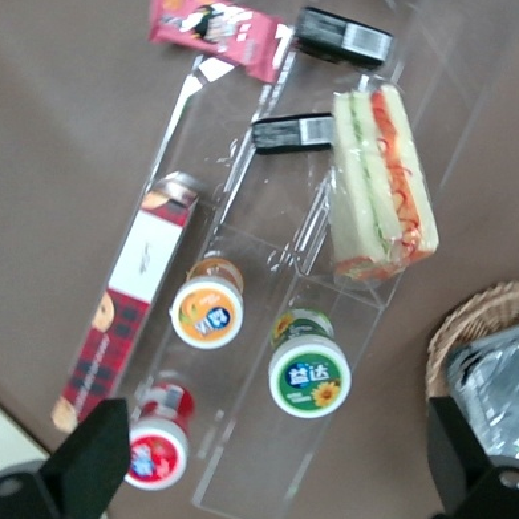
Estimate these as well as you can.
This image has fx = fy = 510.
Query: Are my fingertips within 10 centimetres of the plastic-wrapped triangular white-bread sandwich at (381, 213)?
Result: No.
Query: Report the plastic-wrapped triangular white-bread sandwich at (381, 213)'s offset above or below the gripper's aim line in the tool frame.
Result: 4.0 centimetres up.
